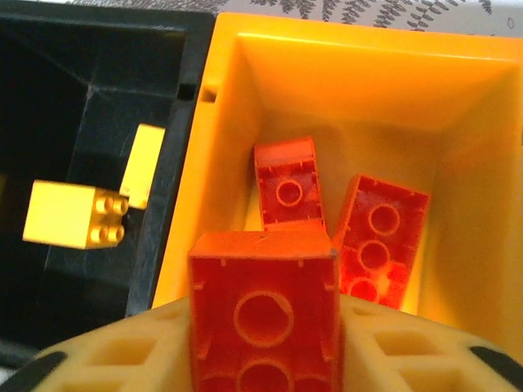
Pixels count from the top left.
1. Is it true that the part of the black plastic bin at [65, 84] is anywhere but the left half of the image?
No
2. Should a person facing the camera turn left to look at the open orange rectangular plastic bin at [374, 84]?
Yes
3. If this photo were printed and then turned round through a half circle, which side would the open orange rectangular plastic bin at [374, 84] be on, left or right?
Left
